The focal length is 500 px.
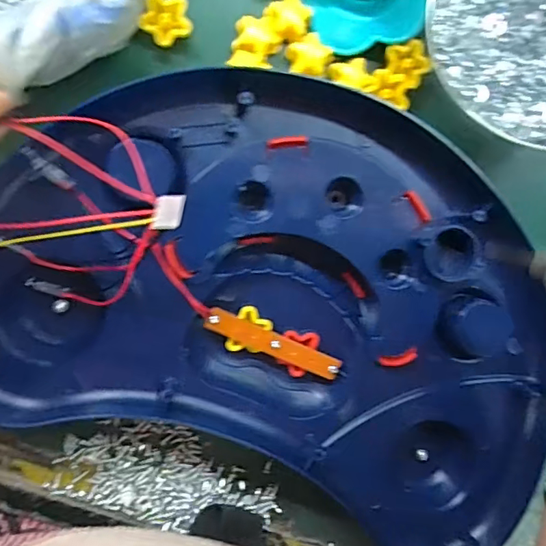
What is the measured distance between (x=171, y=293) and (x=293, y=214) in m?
0.080

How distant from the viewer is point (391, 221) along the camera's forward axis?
0.934 ft

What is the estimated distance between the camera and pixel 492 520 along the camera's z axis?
30.1 centimetres

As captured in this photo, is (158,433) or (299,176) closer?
(299,176)

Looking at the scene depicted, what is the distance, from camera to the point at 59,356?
0.275m

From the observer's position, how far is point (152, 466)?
31.1 centimetres

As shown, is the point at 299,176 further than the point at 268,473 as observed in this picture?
No

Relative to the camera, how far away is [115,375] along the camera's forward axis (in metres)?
0.274

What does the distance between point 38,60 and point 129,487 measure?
0.245 metres

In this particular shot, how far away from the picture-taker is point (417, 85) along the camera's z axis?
0.978 feet

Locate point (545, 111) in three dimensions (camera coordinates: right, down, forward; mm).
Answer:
(154, -92, 282)

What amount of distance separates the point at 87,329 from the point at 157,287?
0.045 meters

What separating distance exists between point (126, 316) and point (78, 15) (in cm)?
15.0

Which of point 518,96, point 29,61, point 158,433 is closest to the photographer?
point 29,61

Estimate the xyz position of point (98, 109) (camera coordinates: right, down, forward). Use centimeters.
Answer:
(-8.9, -8.4, 25.5)

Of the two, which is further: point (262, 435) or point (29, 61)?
point (262, 435)

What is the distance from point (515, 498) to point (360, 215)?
0.639ft

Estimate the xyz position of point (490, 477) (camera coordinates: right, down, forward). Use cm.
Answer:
(13.3, 12.5, 30.5)

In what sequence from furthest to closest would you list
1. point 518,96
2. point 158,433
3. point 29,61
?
1. point 158,433
2. point 518,96
3. point 29,61

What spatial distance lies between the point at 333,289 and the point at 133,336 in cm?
11.9

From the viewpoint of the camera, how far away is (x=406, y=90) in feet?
0.976

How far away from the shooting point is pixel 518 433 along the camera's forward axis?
30.3 cm

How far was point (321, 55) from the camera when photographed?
0.955 feet
